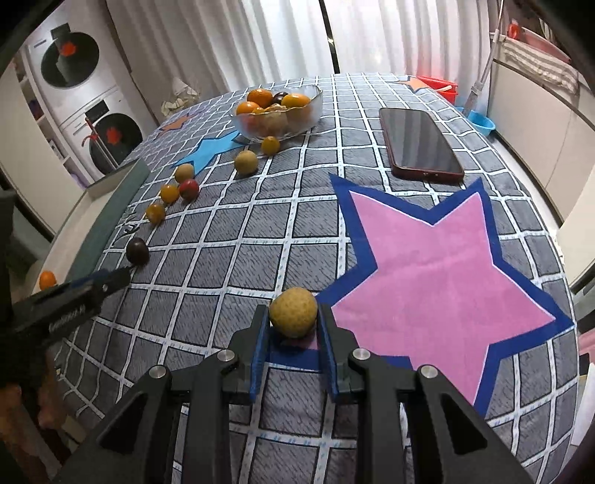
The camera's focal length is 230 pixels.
The estimated width of the yellow-brown round fruit near [292, 313] is 2.5 cm.
From the viewpoint of this photo, the tan round fruit near [185, 172] is 24.1 cm away.
The estimated depth of the yellow-brown round fruit near [292, 313] from the camera is 10.8 cm.
